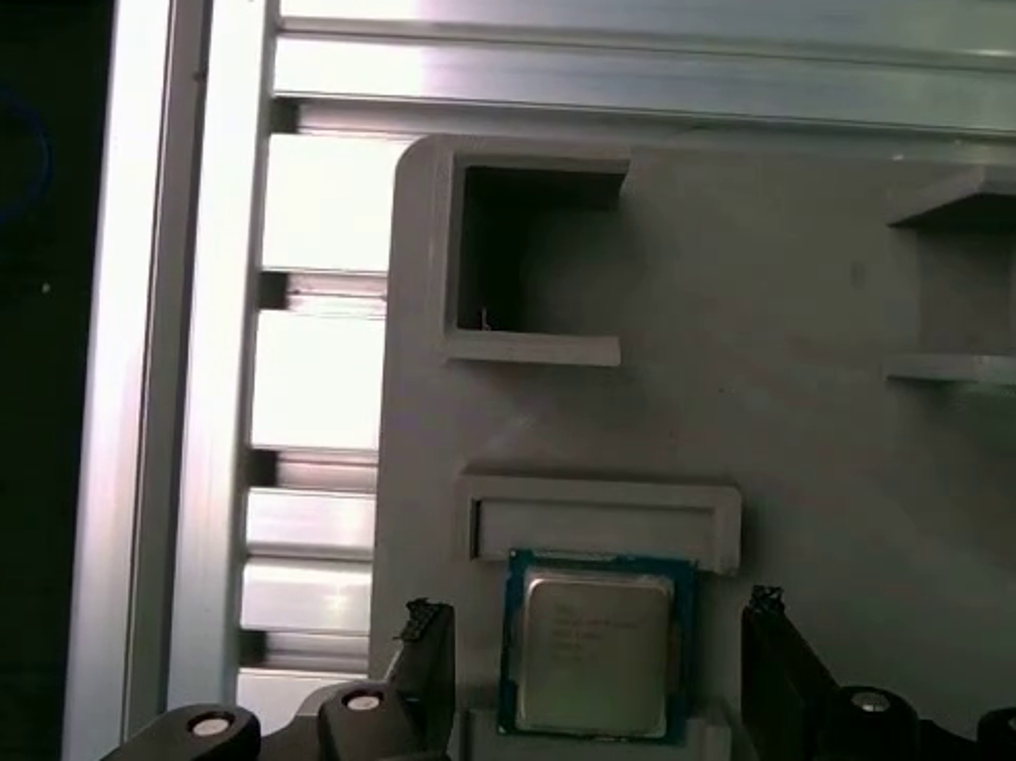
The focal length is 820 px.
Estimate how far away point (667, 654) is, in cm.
16.1
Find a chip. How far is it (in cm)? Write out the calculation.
Position in the image: (596, 660)
Endpoints: (505, 640), (687, 652)
Size in pixels = sqrt((687 - 505)^2 + (652 - 640)^2) = 182 px
Physical size ≈ 3.6 cm
Distance from the camera = focal length * physical size / size in pixels = 820 * 3.6 / 182 = 16.2 cm
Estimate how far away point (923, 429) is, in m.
0.177
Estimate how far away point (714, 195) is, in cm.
17.8
